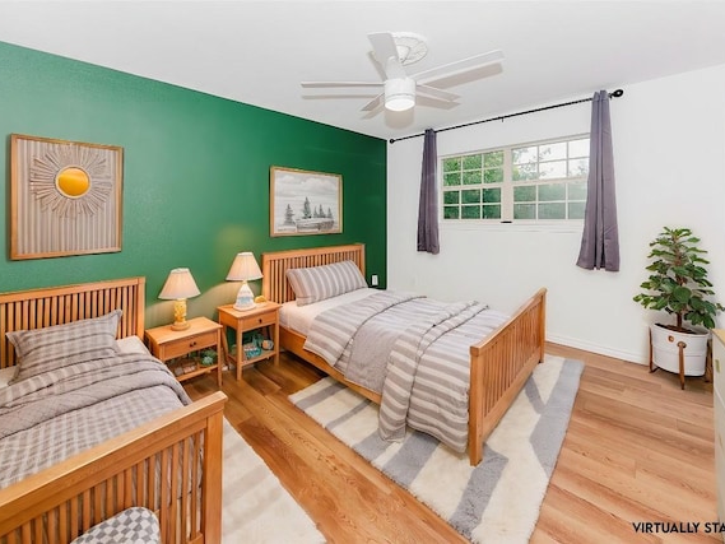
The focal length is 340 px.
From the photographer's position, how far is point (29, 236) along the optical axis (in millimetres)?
2479

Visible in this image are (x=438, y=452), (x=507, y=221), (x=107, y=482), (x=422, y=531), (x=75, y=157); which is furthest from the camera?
(x=507, y=221)

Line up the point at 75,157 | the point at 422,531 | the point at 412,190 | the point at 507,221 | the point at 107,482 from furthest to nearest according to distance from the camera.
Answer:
the point at 412,190, the point at 507,221, the point at 75,157, the point at 422,531, the point at 107,482

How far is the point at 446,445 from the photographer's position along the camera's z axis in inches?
84.1

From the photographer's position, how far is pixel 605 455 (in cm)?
206

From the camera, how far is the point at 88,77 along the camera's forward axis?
2.67 meters

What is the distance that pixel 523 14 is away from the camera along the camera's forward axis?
204 cm

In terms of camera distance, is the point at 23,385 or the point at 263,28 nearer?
the point at 23,385

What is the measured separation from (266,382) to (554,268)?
10.7 ft

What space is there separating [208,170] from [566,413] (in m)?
3.73

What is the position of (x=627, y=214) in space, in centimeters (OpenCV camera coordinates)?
(261, -56, 324)

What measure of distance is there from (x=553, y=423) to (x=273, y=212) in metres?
3.28

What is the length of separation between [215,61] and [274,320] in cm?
226

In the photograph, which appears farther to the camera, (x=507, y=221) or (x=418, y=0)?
(x=507, y=221)

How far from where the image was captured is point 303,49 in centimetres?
247

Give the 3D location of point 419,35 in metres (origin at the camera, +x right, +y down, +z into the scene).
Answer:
(0.38, -1.56, 2.23)

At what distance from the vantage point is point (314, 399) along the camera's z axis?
2.83 m

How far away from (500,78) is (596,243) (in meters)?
1.86

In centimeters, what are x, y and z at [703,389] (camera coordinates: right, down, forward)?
(283, 97, 271)

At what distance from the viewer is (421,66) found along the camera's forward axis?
106 inches

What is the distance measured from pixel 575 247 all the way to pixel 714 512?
2501 millimetres

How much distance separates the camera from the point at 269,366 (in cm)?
351

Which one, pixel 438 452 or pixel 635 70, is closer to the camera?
pixel 438 452
